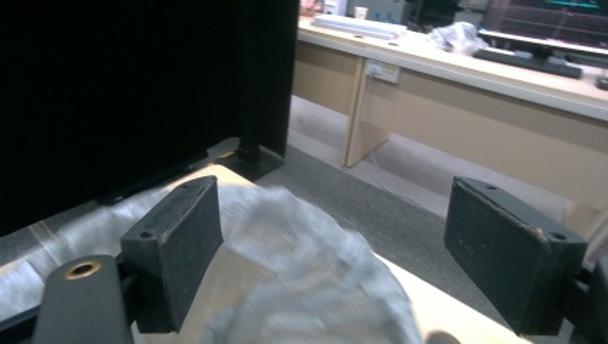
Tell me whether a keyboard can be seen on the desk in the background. Yes, there is a dark keyboard on the desk in the background.
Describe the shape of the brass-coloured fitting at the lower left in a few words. A small round ring
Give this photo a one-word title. Workspace
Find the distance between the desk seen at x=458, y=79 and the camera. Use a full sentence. The range from the camera to the desk seen at x=458, y=79 is 132 centimetres.
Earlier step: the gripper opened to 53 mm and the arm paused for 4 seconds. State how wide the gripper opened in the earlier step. The gripper opened to 53 mm.
